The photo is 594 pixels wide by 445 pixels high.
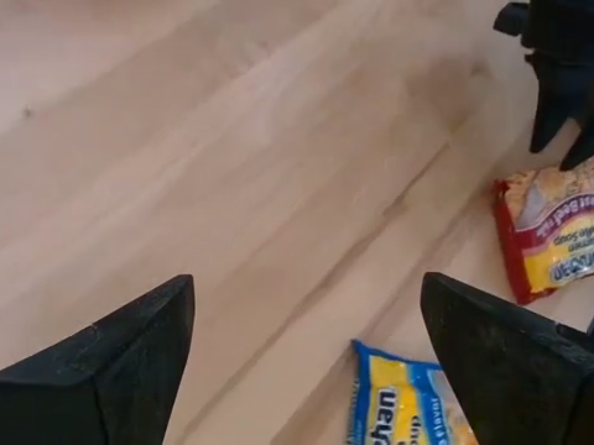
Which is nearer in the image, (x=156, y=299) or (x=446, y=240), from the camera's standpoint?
(x=156, y=299)

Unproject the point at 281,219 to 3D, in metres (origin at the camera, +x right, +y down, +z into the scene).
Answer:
(-0.011, -0.002, 0.266)

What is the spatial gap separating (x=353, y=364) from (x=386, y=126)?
0.180 m

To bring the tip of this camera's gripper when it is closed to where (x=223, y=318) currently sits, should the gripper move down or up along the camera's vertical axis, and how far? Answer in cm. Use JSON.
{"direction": "down", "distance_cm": 3.8}

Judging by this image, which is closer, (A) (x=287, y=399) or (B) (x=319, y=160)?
(A) (x=287, y=399)

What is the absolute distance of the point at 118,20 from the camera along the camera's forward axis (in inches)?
9.25

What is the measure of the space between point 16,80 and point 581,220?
420 millimetres

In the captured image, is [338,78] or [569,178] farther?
[569,178]

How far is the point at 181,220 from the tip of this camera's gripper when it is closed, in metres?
0.148

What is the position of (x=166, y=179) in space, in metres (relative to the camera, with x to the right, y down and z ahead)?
(-0.078, -0.026, 0.236)

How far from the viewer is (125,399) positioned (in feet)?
0.215

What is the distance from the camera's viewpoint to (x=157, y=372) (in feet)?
0.259

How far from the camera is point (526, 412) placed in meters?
0.071

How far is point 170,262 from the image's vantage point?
0.756 ft

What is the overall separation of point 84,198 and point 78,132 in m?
0.037

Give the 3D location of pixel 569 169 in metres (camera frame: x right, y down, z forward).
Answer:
(0.215, -0.041, 0.328)

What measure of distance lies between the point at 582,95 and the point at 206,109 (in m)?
0.288

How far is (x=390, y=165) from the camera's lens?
0.315m

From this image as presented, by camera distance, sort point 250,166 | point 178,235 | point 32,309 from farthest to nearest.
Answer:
point 250,166 > point 178,235 > point 32,309

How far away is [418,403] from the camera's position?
26.4 cm

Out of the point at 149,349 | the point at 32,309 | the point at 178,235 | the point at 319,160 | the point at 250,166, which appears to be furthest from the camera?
the point at 319,160

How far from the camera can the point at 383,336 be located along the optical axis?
0.291m

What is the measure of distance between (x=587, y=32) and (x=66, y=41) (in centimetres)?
29.6

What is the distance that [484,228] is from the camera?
1.160 ft

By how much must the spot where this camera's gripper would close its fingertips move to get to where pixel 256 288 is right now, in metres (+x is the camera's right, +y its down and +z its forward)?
(-0.029, 0.022, 0.143)

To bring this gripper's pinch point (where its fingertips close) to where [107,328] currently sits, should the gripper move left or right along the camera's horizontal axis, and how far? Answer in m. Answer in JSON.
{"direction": "left", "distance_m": 0.038}

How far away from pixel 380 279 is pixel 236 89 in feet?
0.550
